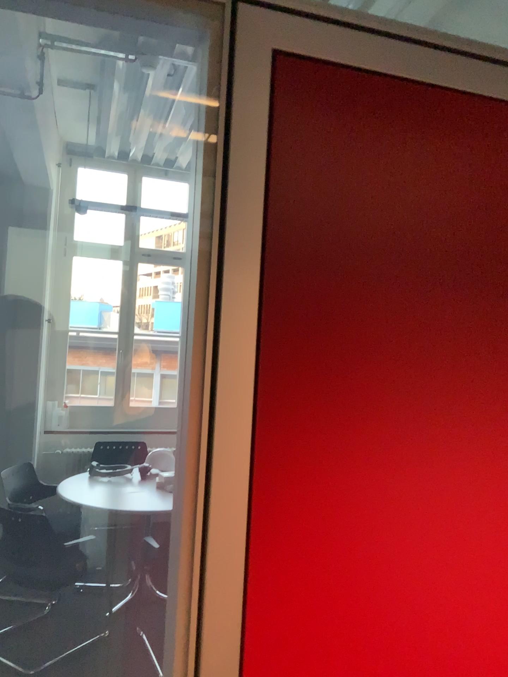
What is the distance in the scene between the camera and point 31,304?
489 centimetres

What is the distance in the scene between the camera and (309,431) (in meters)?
0.73

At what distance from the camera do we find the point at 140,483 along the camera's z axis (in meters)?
3.91

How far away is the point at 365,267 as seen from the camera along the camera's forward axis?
757 mm

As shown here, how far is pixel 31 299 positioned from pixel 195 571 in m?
4.62

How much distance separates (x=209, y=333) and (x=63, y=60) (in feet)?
11.2

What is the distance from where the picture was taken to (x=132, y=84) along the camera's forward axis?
3771 mm

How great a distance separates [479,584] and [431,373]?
316 mm

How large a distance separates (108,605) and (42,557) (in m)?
0.72

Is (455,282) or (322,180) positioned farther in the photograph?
(455,282)

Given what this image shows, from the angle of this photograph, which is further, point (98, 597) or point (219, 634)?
point (98, 597)

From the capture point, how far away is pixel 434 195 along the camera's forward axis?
2.59ft

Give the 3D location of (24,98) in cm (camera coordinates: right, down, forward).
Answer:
(-125, -128, 307)

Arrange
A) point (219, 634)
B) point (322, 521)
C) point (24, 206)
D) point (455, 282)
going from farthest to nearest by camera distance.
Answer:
point (24, 206), point (455, 282), point (322, 521), point (219, 634)

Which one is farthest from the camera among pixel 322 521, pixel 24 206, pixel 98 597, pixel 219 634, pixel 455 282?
pixel 24 206

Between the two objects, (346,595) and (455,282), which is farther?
(455,282)

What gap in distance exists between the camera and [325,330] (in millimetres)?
738

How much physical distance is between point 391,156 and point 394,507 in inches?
19.0

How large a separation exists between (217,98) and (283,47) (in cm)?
11

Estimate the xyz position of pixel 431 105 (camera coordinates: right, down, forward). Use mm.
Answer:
(251, -318, 792)

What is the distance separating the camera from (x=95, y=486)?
12.2 feet

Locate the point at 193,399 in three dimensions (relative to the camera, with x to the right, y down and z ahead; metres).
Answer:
(-0.07, 0.08, 0.69)

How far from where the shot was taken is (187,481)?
2.29ft
